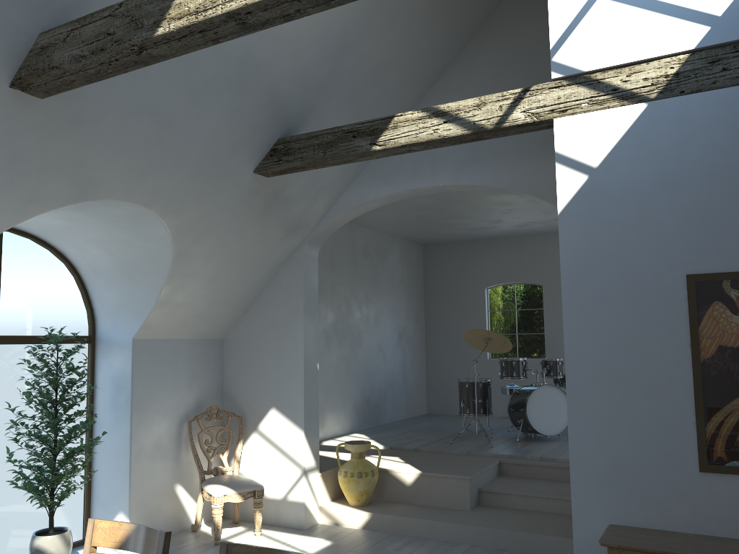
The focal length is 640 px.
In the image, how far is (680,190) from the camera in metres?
3.54

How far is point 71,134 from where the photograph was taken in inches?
149

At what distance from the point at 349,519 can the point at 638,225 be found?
397 cm

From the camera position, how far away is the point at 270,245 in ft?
19.6

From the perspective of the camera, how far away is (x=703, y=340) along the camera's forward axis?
3.42 meters

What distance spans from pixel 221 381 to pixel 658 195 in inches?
183

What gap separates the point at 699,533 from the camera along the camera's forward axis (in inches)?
132

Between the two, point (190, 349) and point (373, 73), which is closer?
point (373, 73)

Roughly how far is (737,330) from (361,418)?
249 inches

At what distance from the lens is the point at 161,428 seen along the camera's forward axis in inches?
232

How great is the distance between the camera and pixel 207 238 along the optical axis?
530cm

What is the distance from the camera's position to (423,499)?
20.5 feet

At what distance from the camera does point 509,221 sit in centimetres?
923

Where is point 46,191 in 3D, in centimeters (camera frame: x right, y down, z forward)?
(-200, -53, 396)

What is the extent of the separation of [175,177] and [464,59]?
2738mm

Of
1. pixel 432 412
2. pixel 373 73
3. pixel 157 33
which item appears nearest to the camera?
pixel 157 33

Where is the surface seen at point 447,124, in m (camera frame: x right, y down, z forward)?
(0.52, -1.02, 4.27)

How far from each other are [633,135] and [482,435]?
5.54 m

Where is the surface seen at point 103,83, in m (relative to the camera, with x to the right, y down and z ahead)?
(-1.52, -1.11, 3.66)

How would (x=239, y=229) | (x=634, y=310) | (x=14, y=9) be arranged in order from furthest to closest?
(x=239, y=229) → (x=634, y=310) → (x=14, y=9)

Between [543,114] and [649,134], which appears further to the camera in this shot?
[543,114]

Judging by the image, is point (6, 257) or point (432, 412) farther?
point (432, 412)

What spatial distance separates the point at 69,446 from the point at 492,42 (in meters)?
5.11
